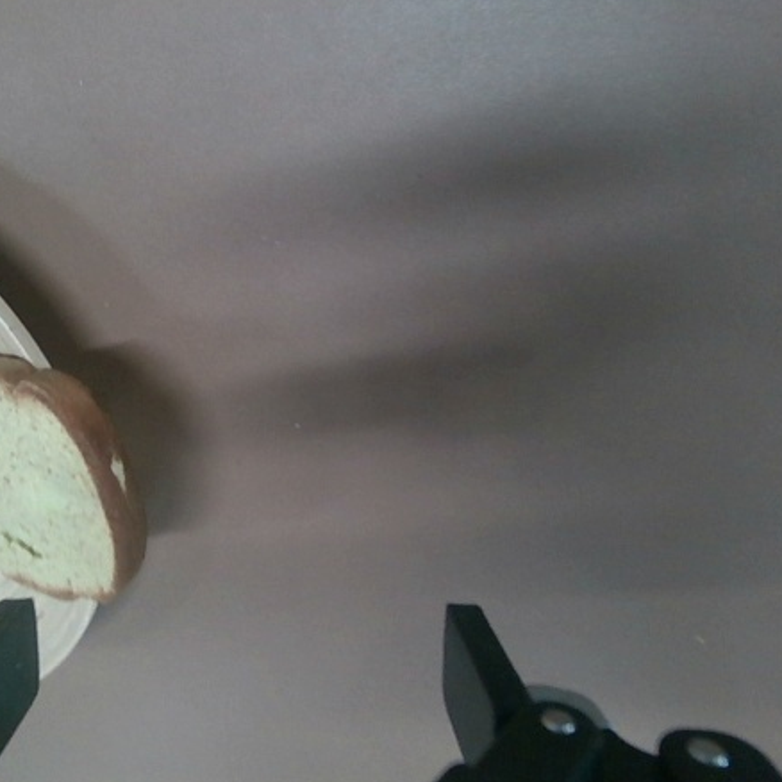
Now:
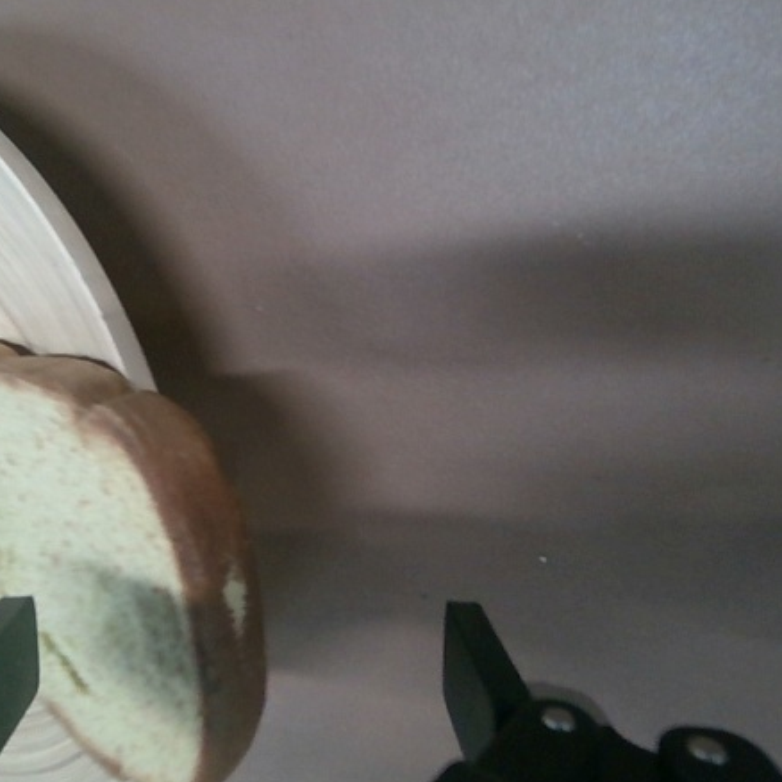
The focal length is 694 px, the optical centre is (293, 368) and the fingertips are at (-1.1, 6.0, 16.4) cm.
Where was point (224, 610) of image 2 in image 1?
[113, 477]
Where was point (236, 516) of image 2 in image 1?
[111, 428]
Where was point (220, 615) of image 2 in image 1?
[111, 480]
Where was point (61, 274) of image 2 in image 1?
out of view
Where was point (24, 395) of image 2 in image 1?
out of view
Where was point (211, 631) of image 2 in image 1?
[109, 490]
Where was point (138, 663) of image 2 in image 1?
[70, 523]
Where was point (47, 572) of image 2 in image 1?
[1, 490]
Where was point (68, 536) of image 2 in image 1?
[14, 462]
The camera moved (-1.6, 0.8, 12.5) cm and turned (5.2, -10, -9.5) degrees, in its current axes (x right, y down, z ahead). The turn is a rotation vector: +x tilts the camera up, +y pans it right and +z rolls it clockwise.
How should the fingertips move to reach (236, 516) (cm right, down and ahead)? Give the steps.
Match in image 1: (111, 428)
Lens distortion: small
With the camera's turn undone = (111, 428) rotated by (-5.2, 10, 9.5) degrees = (222, 469)
Disparity in y = 469 - 516 = -47 px
Pixels from centre = 469 - 368 = 101 px
Depth = (focal length * move down - pixels from centre * move ahead) / disparity = (694 * 0.8 - 101 * 12.5) / (-47) = (555.2 - 1262.5) / (-47) = -707.3 / (-47) = 15.0 cm
Right of the camera = (x - centre x) * depth / focal length = (236 - 293) * 15.0 / 694 = -1.2 cm
Down from the camera = (y - centre y) * depth / focal length = (516 - 368) * 15.0 / 694 = 3.2 cm
Offset = (right, down, depth) - fingertips = (-1.2, 3.2, 15.0) - (-1.1, 6.0, 16.4) = (-0.1, -2.8, -1.4) cm
Between the fingers? no
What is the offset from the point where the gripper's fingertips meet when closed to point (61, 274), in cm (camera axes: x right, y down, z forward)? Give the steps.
Match in image 1: out of view, so can't triangulate
Depth by eye: about 18.6 cm
Right of the camera = (x - centre x) * depth / focal length = (61 - 293) * 18.6 / 694 = -6.2 cm
Down from the camera = (y - centre y) * depth / focal length = (274 - 368) * 18.6 / 694 = -2.5 cm
Offset = (right, down, depth) - fingertips = (-6.2, -2.5, 18.6) - (-1.1, 6.0, 16.4) = (-5.1, -8.5, 2.2) cm
Between the fingers? no
